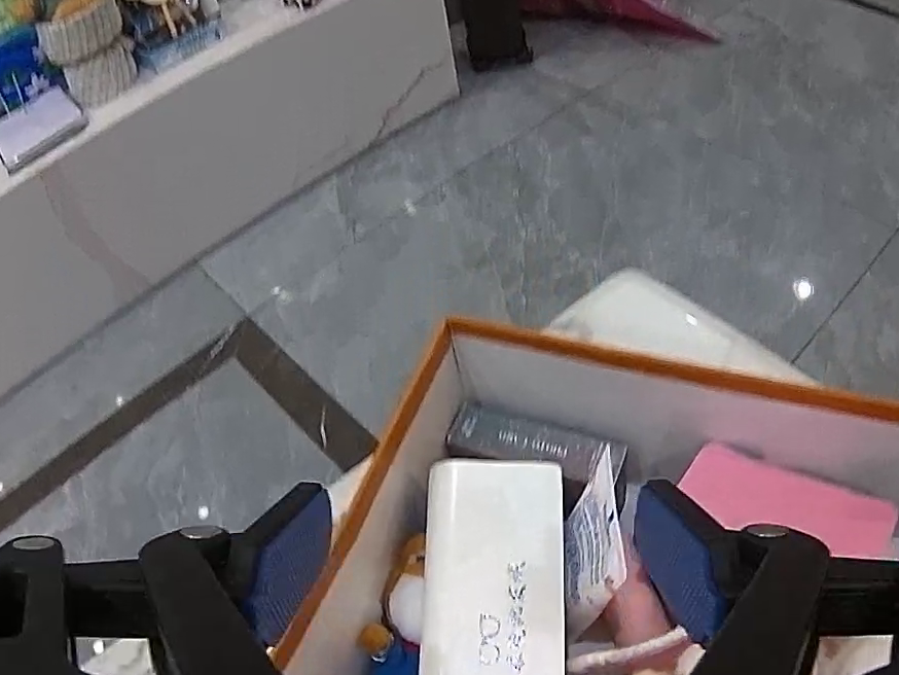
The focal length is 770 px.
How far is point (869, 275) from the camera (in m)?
1.028
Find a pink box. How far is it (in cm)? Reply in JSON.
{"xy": [784, 503], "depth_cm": 31.5}
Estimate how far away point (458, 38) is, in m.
1.609
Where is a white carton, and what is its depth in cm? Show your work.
Location: (496, 575)
Edges: (424, 583), (565, 583)
Apparent size = 565 - 424 = 141 px
Real size ≈ 5.7 cm
Distance = focal length · real size / apparent size = 770 · 5.7 / 141 = 31.1 cm
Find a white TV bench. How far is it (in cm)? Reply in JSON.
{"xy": [239, 81], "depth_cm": 114.6}
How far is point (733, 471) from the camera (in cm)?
33.4
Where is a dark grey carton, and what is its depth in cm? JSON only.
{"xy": [537, 441], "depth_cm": 36.9}
